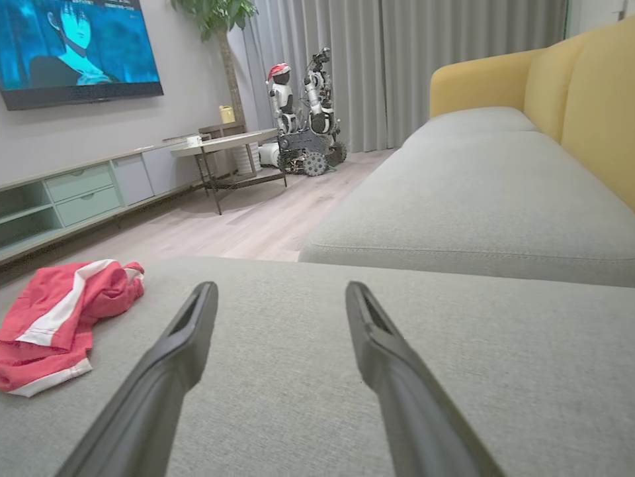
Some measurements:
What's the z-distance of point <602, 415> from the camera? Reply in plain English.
The depth is 19.7 cm.
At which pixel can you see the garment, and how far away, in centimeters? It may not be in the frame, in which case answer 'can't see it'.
<46, 318>, 33.1 cm
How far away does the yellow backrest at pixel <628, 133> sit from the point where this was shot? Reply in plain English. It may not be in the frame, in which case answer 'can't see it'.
Roughly 72.5 cm from the viewpoint.
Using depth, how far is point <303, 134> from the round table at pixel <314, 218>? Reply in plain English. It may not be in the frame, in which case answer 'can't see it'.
can't see it
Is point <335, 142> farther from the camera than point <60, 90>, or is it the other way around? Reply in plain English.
That would be point <335, 142>.
